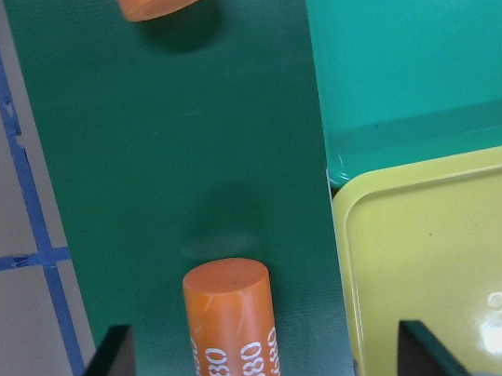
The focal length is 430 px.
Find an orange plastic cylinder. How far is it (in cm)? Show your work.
Pixel: (225, 290)
Opposite edges: (191, 337), (273, 326)
Span in pixels = sqrt((273 - 191)^2 + (337 - 326)^2) = 83 px
True span ≈ 4.2 cm
Depth = focal length * true span / span in pixels = 430 * 4.2 / 83 = 21.8 cm
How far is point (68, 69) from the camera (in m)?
0.22
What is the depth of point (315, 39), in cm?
29.4
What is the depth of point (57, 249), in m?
0.31
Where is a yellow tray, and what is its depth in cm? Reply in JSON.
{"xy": [432, 232], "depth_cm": 32.8}
